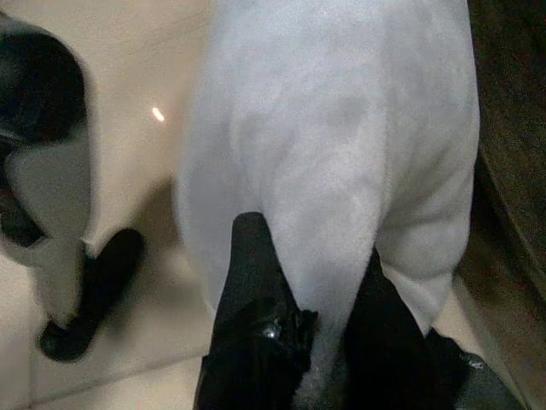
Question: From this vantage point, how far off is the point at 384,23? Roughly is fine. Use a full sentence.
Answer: The camera sees the point at 384,23 at a depth of 9 cm.

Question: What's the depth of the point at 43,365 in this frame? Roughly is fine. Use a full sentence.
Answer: The point at 43,365 has a depth from the camera of 55 cm.

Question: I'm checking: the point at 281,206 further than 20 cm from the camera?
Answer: Nope.

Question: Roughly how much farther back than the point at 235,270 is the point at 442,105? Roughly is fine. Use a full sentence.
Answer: Subtracting the depth of the point at 235,270 from that of the point at 442,105 gives 3 cm.

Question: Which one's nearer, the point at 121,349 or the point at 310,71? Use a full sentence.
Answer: Of the point at 310,71 and the point at 121,349, the one nearer the lens is the point at 310,71.

